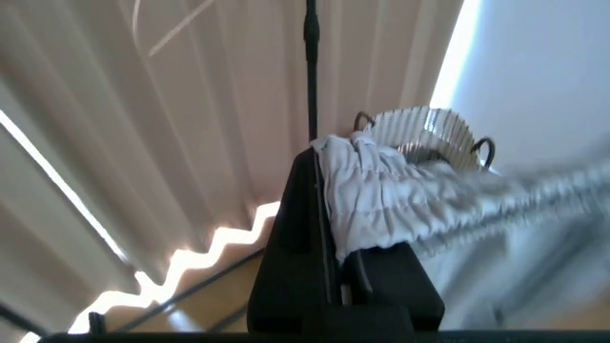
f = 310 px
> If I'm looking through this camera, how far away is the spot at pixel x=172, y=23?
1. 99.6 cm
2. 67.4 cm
2. 67.4 cm
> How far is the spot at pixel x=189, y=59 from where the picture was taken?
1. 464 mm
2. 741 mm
2. 741 mm
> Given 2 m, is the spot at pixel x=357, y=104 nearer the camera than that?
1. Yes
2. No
1. Yes
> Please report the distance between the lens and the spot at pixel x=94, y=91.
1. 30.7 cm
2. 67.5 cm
2. 67.5 cm
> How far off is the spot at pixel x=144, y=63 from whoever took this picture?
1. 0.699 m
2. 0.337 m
1. 0.699 m
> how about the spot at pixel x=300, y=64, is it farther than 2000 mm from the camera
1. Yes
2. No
2. No
